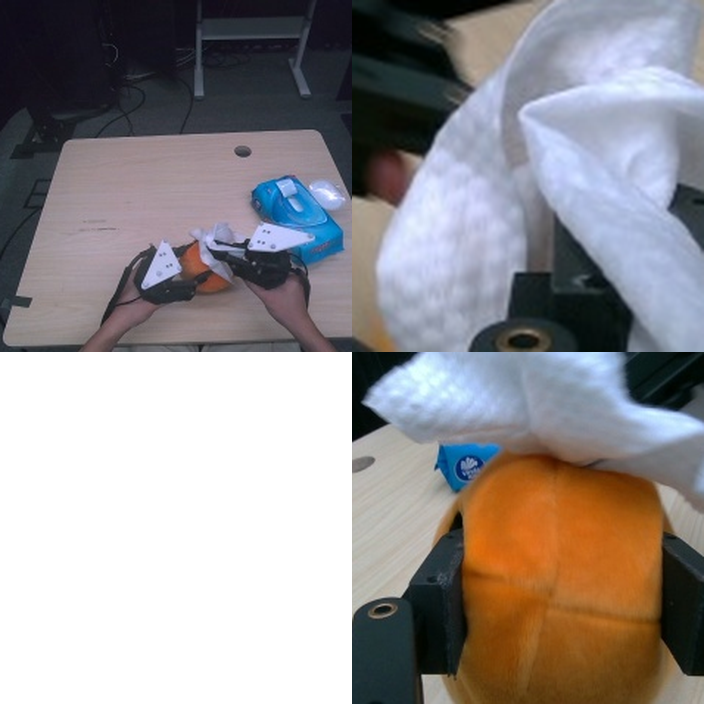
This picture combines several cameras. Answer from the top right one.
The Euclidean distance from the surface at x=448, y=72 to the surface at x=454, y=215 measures 8 centimeters.
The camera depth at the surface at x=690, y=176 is 10 centimeters.
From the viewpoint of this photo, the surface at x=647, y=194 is 10 centimeters away.
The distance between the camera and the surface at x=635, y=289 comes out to 7 centimeters.
